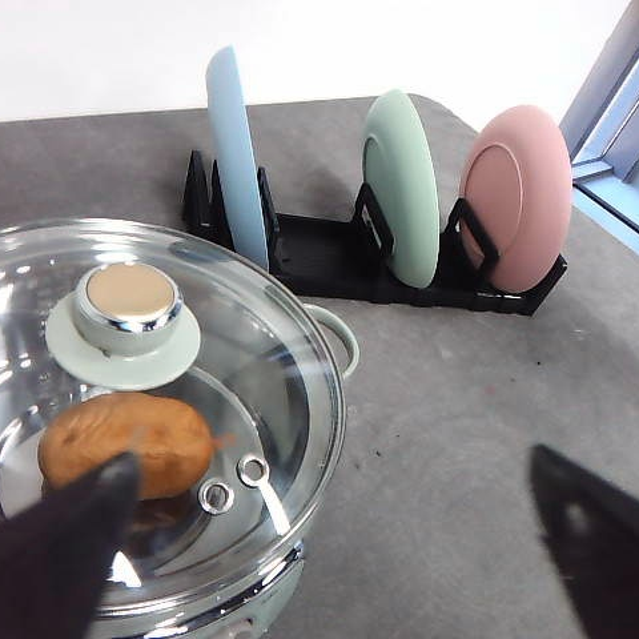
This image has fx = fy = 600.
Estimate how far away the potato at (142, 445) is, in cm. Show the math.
Actual span ≈ 9.2 cm
Edge pixels: (44, 433), (212, 454)
Apparent span = sqrt((212 - 44)^2 + (454 - 433)^2) = 169 px
Distance from the camera = focal length * actual span / apparent span = 600 * 9.2 / 169 = 32.7 cm
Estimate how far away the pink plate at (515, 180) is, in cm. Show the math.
Actual span ≈ 17.4 cm
Edge pixels: (495, 117), (548, 271)
Apparent span = sqrt((548 - 495)^2 + (271 - 117)^2) = 163 px
Distance from the camera = focal length * actual span / apparent span = 600 * 17.4 / 163 = 64.0 cm
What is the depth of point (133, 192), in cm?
65.9
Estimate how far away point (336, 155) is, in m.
0.870
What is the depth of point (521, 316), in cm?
72.1
